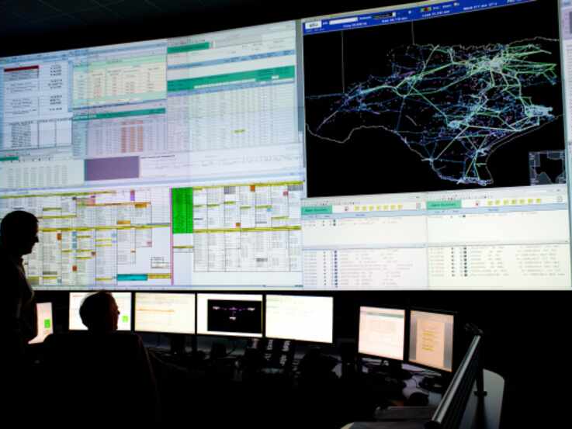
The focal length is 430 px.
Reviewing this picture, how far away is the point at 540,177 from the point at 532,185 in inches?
2.5

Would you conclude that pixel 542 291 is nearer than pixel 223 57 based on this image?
Yes

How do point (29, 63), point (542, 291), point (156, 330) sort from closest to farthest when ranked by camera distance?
point (542, 291) → point (156, 330) → point (29, 63)

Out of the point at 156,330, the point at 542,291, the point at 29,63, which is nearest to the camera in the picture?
the point at 542,291

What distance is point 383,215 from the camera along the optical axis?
2686 mm

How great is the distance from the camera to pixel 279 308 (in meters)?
2.60

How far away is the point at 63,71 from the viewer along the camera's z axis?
3.30m

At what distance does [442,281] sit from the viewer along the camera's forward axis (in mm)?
2571

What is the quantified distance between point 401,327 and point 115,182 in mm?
2208

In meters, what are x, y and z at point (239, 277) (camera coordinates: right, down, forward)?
(-0.31, 0.42, 2.89)

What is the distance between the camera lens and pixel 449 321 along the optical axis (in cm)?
201

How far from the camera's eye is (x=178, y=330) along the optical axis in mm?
2820

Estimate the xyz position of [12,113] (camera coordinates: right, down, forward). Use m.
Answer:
(-2.16, -0.80, 3.39)

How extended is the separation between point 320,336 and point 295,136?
1.28 meters

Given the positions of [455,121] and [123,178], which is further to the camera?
[123,178]

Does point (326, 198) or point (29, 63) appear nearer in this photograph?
point (326, 198)

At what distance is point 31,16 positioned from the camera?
3.19m

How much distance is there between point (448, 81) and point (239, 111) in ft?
4.43

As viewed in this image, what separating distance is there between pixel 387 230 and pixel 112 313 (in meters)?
1.68

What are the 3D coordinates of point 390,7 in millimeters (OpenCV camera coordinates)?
(656, -1298, 2723)

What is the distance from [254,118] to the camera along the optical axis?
9.63 ft

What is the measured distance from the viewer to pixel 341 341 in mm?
2592

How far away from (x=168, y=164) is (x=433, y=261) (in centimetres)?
188
